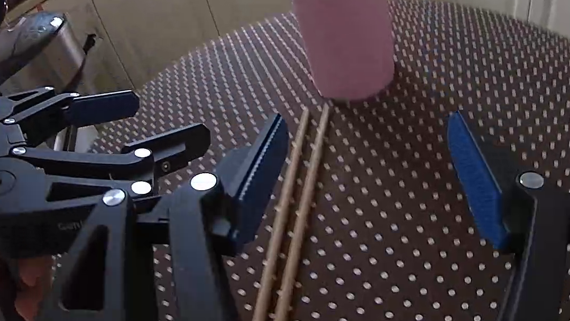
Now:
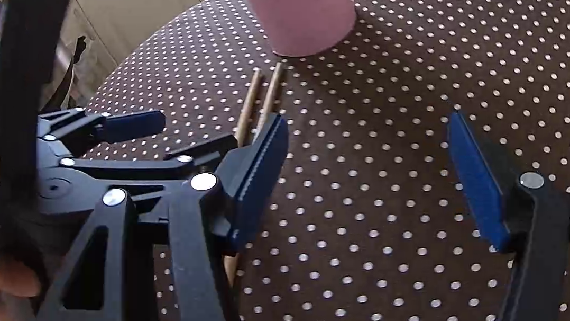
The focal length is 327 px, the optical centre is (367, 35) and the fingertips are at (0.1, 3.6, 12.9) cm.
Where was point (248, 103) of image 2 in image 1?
[299, 138]
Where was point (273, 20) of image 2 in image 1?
[325, 68]
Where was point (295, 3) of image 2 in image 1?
[350, 56]
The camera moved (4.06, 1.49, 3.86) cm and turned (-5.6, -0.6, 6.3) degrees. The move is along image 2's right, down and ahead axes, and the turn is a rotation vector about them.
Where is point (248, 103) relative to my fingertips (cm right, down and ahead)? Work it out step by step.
Same point in image 1: (299, 138)
Lens distortion: too large to triangulate
Depth by eye ≈ 21.6 cm
Right of the camera ≈ -8.4 cm
Down from the camera ≈ 4.8 cm
Offset = (right, down, depth) - fingertips = (-8.4, 4.8, 21.6) - (0.1, 3.6, 12.9) = (-8.5, 1.2, 8.7) cm
Between the fingers? no
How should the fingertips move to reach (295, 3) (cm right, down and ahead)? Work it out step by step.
Same point in image 1: (350, 56)
Lens distortion: small
With the camera's turn undone = (350, 56) rotated by (5.6, 0.6, -6.3) degrees = (354, 26)
Parallax in x = 354 - 295 = 59 px
Pixels from centre = 354 - 367 = -13 px
Depth = (focal length * move right - pixels from centre * move ahead) / parallax = (327 * 4.06 - (-13) * 3.86) / 59 = (1327.62 - (-50.18)) / 59 = 1377.8 / 59 = 23.4 cm
Right of the camera = (x - centre x) * depth / focal length = (295 - 367) * 23.4 / 327 = -5.2 cm
Down from the camera = (y - centre y) * depth / focal length = (3 - 35) * 23.4 / 327 = -2.3 cm
Offset = (right, down, depth) - fingertips = (-5.2, -2.3, 23.4) - (0.1, 3.6, 12.9) = (-5.3, -5.9, 10.5) cm
Between the fingers? no
